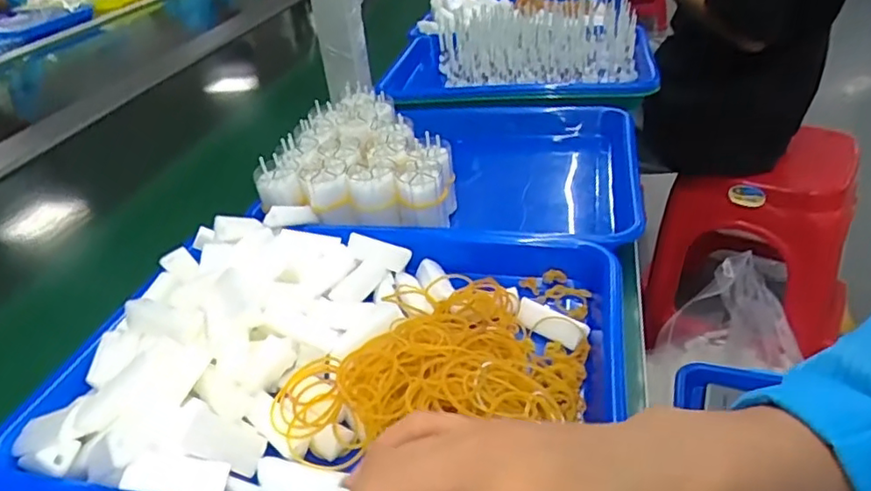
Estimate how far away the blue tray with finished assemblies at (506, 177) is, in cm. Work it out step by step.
Edge pixels: (420, 150), (636, 148)
Physical size ~ 20.8 cm
Size in pixels = sqrt((636 - 420)**2 + (150 - 148)**2) = 216 px
Focal length ~ 600 px
Depth = focal length * physical size / size in pixels = 600 * 20.8 / 216 = 57.8 cm
